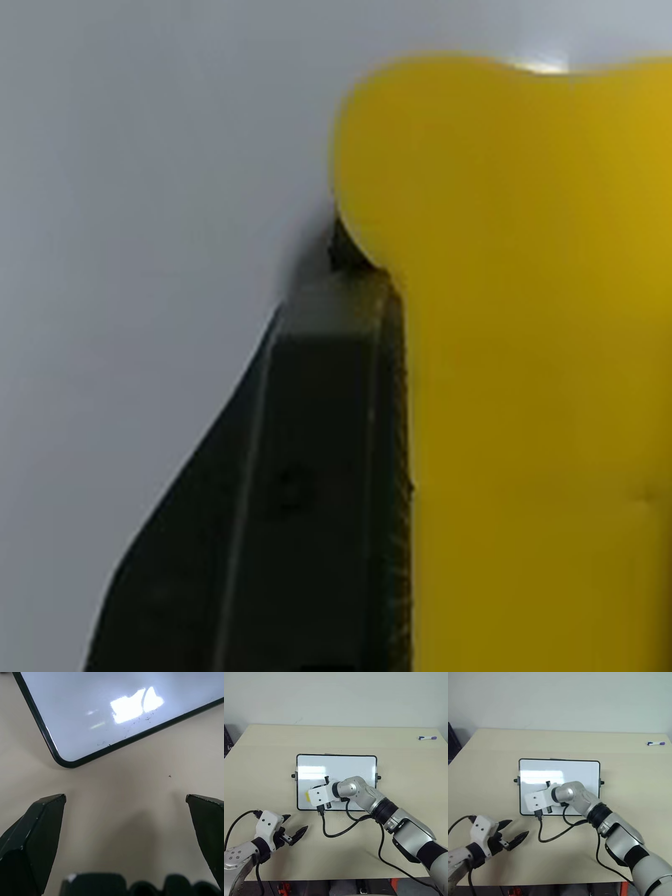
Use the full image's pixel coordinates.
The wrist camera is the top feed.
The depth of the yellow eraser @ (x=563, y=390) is 9 cm.
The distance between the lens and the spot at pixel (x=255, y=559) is 7 cm.
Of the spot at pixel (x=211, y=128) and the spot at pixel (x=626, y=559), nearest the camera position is the spot at pixel (x=626, y=559).
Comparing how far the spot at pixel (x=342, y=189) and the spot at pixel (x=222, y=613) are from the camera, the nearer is the spot at pixel (x=222, y=613).
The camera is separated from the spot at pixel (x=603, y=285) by 10 cm.
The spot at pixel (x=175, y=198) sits 11 cm from the camera.
